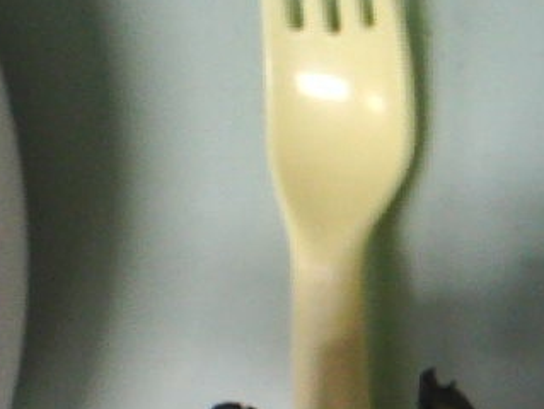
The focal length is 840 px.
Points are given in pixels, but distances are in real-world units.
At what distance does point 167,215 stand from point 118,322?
2.5 centimetres

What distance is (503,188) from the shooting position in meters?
0.130

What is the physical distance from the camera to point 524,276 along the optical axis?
13.1 cm

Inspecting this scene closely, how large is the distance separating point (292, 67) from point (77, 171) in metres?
0.050

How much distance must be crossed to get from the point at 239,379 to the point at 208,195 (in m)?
0.035

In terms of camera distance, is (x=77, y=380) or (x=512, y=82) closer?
(x=512, y=82)

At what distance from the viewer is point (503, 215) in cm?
13.1

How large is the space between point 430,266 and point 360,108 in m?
0.029

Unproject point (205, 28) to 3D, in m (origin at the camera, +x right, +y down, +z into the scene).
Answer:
(-0.011, -0.030, 0.147)

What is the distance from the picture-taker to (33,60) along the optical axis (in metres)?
0.162

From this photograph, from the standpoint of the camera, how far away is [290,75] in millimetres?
138

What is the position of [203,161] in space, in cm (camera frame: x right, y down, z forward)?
(-1.2, -0.8, 15.1)

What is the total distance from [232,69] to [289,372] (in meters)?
0.055

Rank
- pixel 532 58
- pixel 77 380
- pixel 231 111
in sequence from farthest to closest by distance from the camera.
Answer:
1. pixel 77 380
2. pixel 231 111
3. pixel 532 58

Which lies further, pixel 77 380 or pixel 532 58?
pixel 77 380

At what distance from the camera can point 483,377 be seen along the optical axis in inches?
5.37

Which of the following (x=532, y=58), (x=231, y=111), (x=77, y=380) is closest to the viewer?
(x=532, y=58)

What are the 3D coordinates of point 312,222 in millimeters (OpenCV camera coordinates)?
(7, 3, 139)

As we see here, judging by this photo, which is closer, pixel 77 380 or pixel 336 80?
pixel 336 80

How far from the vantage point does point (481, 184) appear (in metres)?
0.132

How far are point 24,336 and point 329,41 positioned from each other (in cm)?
8.8

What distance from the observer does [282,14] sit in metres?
0.138

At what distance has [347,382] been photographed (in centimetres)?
14.1
